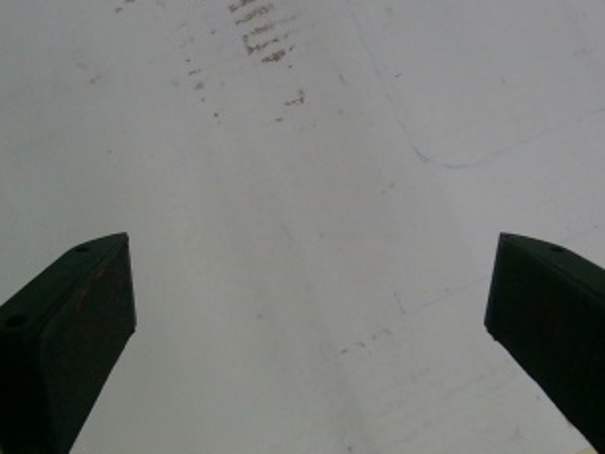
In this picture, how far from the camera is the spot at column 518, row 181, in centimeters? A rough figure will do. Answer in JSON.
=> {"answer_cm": 30}
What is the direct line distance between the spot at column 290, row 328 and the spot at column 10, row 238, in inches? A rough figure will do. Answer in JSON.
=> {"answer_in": 7}
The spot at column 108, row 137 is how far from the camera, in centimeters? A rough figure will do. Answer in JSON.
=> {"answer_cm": 27}
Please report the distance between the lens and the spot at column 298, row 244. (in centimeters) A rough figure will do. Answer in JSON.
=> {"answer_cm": 28}
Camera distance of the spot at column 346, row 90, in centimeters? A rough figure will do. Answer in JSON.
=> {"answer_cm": 29}
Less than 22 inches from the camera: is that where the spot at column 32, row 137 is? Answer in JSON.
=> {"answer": true}
